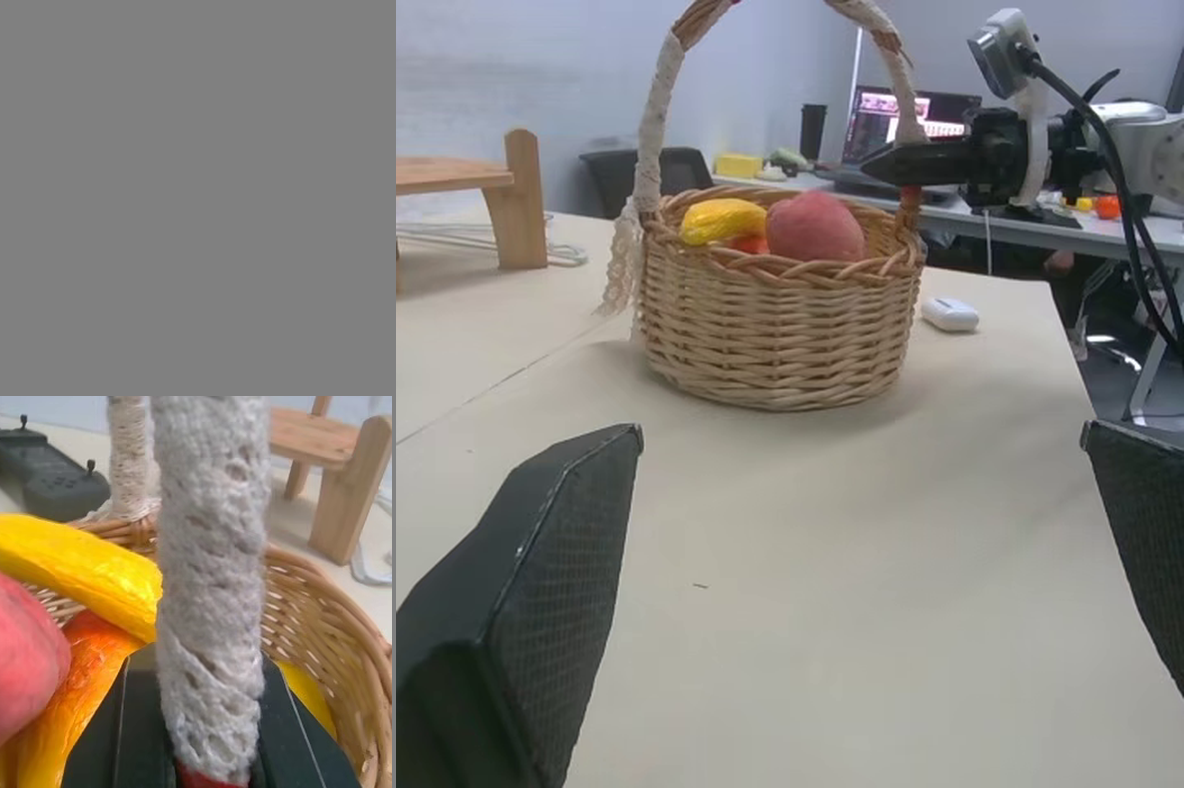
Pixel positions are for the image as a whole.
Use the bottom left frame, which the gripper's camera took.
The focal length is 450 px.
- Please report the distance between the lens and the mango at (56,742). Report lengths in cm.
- ~15.5 cm
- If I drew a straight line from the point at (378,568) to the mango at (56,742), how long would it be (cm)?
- ~37.2 cm
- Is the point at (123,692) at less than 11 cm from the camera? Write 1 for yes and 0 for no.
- 1
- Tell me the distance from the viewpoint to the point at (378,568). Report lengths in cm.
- ~44.2 cm
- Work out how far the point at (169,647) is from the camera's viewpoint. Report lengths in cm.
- ~5.8 cm
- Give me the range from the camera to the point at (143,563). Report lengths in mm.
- ~210 mm
